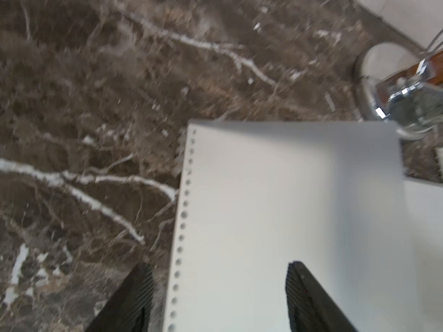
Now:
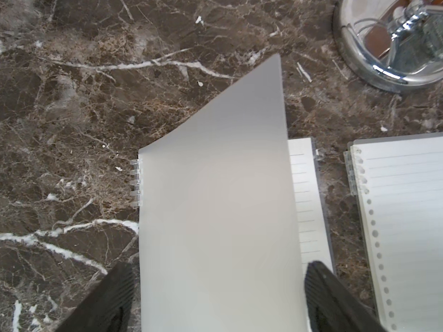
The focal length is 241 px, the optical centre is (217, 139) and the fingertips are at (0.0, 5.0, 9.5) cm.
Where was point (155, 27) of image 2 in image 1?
[219, 17]
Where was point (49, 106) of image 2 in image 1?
[103, 48]
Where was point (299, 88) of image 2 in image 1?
[325, 112]
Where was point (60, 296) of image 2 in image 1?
[78, 249]
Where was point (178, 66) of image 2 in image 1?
[234, 58]
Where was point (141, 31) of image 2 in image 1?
[206, 15]
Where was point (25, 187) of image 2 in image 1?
[59, 122]
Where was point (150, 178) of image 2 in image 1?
[205, 155]
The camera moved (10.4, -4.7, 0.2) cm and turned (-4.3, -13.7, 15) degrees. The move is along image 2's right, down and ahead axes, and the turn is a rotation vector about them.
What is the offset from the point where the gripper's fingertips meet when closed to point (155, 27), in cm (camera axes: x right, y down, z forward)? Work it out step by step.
Match in image 1: (219, 17)
Lens distortion: small
Without the rotation = (219, 17) rotated by (4.3, 13.7, -15) degrees = (242, -12)
Shift in x = 242 - 155 = 87 px
Pixels from centre = 242 - 217 = 25 px
Depth = (focal length · move right - pixels from centre · move ahead) / shift = (241 · 10.4 - 25 · 0.2) / 87 = (2506.4 - 5) / 87 = 2501.4 / 87 = 28.8 cm
Right of the camera ≈ -7.4 cm
Down from the camera ≈ -12.5 cm
Offset = (right, down, depth) - fingertips = (-7.4, -12.5, 28.8) - (0.0, 5.0, 9.5) = (-7.4, -17.5, 19.3) cm
Between the fingers? no
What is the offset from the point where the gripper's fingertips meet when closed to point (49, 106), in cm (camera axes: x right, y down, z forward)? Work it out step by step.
Match in image 1: (103, 48)
Lens distortion: small
Without the rotation = (103, 48) rotated by (4.3, 13.7, -15) degrees = (145, 60)
Shift in x = 145 - 49 = 96 px
Pixels from centre = 145 - 217 = -72 px
Depth = (focal length · move right - pixels from centre · move ahead) / shift = (241 · 10.4 - (-72) · 0.2) / 96 = (2506.4 - (-14.4)) / 96 = 2520.8 / 96 = 26.3 cm
Right of the camera ≈ -18.4 cm
Down from the camera ≈ -3.4 cm
Offset = (right, down, depth) - fingertips = (-18.4, -3.4, 26.3) - (0.0, 5.0, 9.5) = (-18.4, -8.4, 16.8) cm
Between the fingers? no
